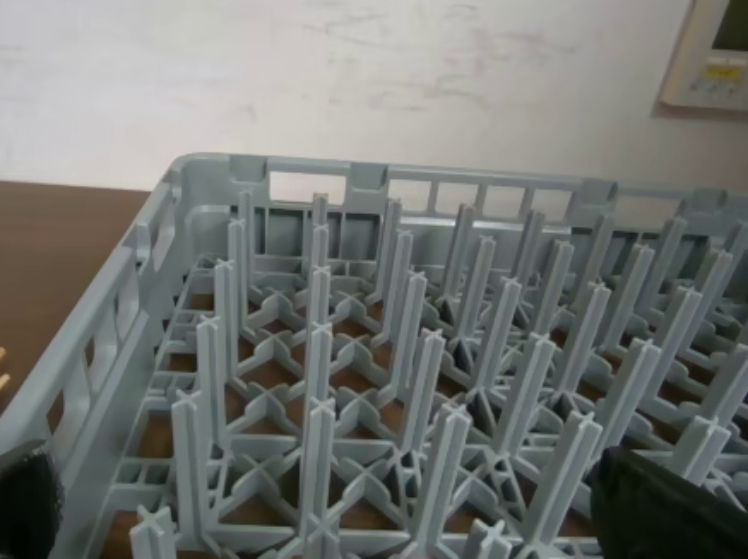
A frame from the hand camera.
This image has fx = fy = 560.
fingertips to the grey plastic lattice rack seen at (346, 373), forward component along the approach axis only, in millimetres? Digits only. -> 231
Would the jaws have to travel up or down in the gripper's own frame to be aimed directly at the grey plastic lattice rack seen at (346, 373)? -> down
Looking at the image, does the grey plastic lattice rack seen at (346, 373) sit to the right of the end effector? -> yes
